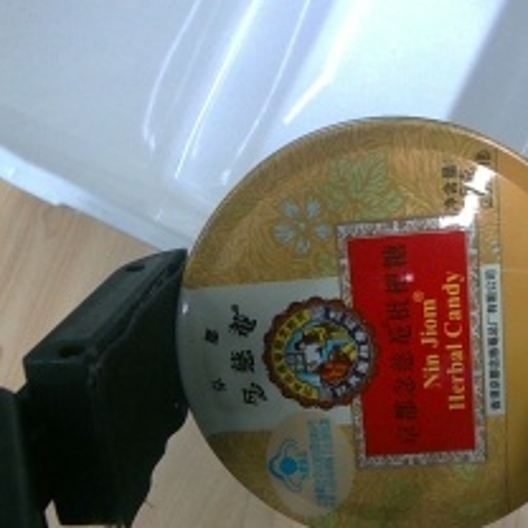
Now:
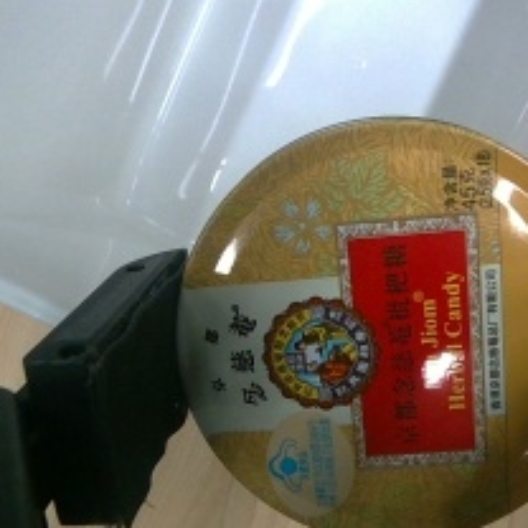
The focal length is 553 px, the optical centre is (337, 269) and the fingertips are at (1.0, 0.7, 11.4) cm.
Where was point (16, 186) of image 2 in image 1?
[83, 141]
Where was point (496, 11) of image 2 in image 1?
[521, 10]
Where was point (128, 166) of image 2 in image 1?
[176, 147]
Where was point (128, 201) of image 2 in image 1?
[175, 178]
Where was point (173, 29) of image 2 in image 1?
[221, 30]
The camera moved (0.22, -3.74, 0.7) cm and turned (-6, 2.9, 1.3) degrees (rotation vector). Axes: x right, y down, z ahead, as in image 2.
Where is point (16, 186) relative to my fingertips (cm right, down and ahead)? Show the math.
Same point in image 1: (83, 141)
Lens distortion: small
With the camera's turn undone = (83, 141) rotated by (6, -2.9, -1.3) degrees = (36, 81)
Disparity in y = 81 - 186 = -105 px
Pixels from centre = 81 - 269 = -188 px
Depth = (focal length × move down - pixels from centre × move ahead) / disparity = (553 × (-3.74) - (-188) × 0.7) / (-105) = (-2068.22 - (-131.6)) / (-105) = -1936.62 / (-105) = 18.4 cm
Right of the camera = (x - centre x) × depth / focal length = (16 - 337) × 18.4 / 553 = -10.7 cm
Down from the camera = (y - centre y) × depth / focal length = (186 - 269) × 18.4 / 553 = -2.8 cm
Offset = (right, down, depth) - fingertips = (-10.7, -2.8, 18.4) - (1.0, 0.7, 11.4) = (-11.7, -3.5, 7.0) cm
Between the fingers? no
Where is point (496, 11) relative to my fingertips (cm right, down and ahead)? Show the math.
Same point in image 1: (521, 10)
Lens distortion: small
With the camera's turn undone = (521, 10) rotated by (6, -2.9, -1.3) degrees = (493, -64)
Disparity in y = -64 - 11 = -75 px
Pixels from centre = -64 - 269 = -333 px
Depth = (focal length × move down - pixels from centre × move ahead) / disparity = (553 × (-3.74) - (-333) × 0.7) / (-75) = (-2068.22 - (-233.1)) / (-75) = -1835.12 / (-75) = 24.5 cm
Right of the camera = (x - centre x) × depth / focal length = (496 - 337) × 24.5 / 553 = 7.0 cm
Down from the camera = (y - centre y) × depth / focal length = (11 - 269) × 24.5 / 553 = -11.4 cm
Offset = (right, down, depth) - fingertips = (7.0, -11.4, 24.5) - (1.0, 0.7, 11.4) = (6.0, -12.1, 13.1) cm
Between the fingers? no
